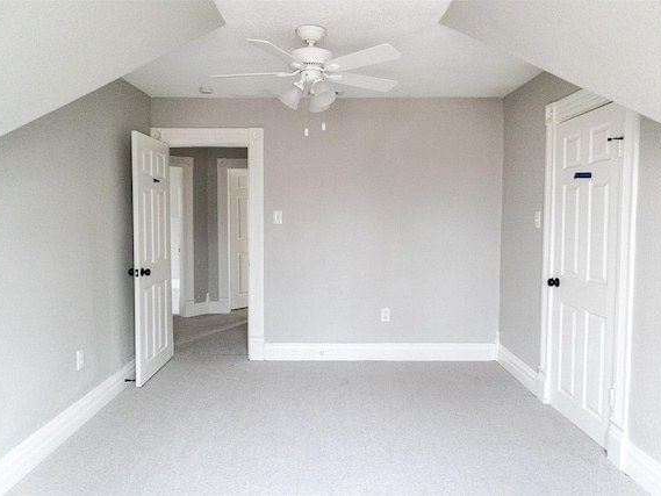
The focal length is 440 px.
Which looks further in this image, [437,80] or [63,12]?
[437,80]

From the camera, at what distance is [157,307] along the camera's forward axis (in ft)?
12.2

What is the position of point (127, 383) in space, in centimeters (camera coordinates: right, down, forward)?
(-158, 106, 342)

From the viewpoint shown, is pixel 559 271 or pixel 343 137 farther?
pixel 343 137

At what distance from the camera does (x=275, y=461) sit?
7.83ft

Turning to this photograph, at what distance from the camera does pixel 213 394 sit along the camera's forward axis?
10.8 feet

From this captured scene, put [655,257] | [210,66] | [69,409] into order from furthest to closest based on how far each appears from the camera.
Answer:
[210,66] > [69,409] > [655,257]

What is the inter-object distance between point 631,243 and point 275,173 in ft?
9.03

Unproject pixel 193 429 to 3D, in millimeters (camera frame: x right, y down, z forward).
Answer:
(-850, 1123, 2735)

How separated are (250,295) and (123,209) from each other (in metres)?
1.33

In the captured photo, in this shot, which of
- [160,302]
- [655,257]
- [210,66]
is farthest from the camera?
[160,302]

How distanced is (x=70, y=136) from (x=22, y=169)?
497 mm

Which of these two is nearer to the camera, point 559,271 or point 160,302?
point 559,271

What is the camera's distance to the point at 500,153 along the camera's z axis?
160 inches

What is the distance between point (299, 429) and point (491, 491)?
3.76ft

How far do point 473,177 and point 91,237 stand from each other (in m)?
3.18

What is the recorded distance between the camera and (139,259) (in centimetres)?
330

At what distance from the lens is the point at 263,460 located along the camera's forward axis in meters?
2.39

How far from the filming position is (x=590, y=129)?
8.96 feet

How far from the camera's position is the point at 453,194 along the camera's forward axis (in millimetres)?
4096

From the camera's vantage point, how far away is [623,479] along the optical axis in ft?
7.49

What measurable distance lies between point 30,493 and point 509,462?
2.41m

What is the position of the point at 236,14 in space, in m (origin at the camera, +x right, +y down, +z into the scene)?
(-0.50, -1.24, 2.35)
